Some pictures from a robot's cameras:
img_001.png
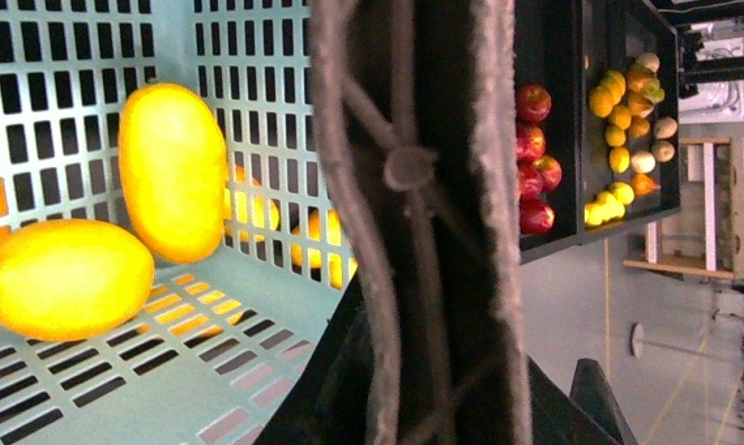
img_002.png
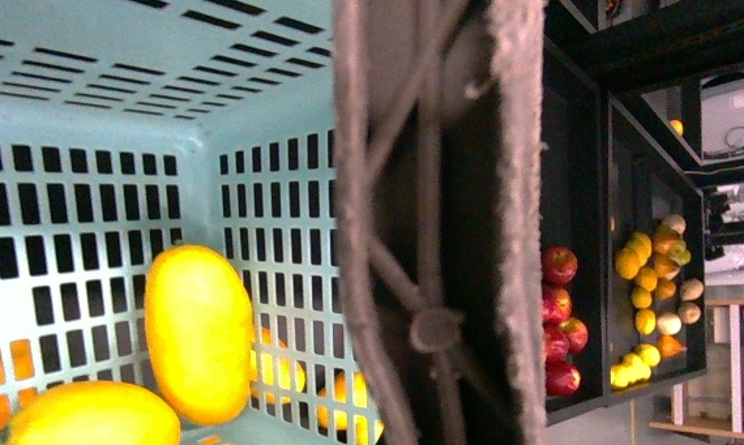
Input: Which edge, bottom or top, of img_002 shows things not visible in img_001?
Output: top
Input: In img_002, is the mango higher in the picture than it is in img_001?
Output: no
